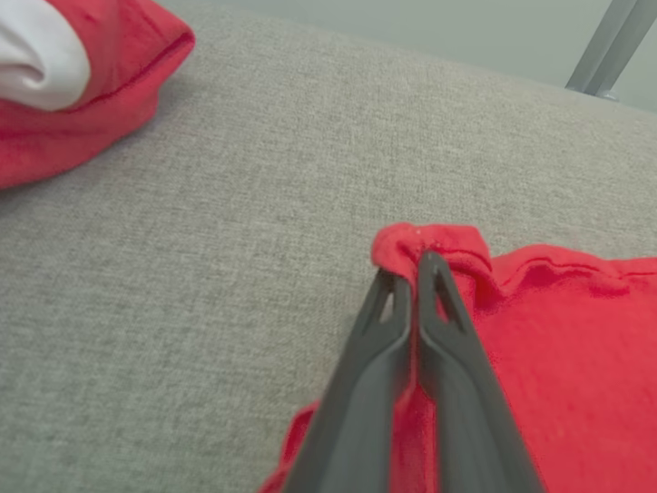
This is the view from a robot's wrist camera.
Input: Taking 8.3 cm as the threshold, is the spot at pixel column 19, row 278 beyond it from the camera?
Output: yes
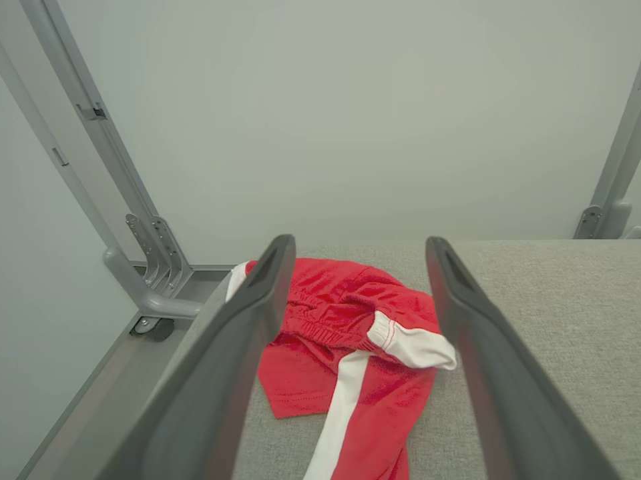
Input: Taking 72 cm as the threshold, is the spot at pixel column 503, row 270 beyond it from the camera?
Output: no
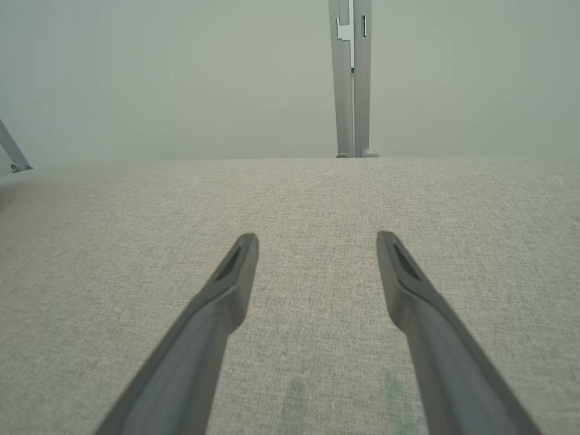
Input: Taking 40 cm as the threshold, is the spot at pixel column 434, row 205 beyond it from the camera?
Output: no
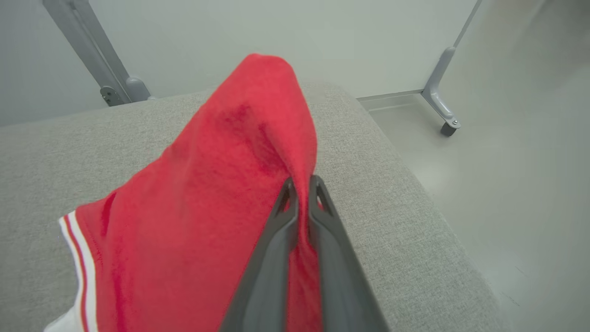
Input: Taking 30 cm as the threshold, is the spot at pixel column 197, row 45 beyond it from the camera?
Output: yes
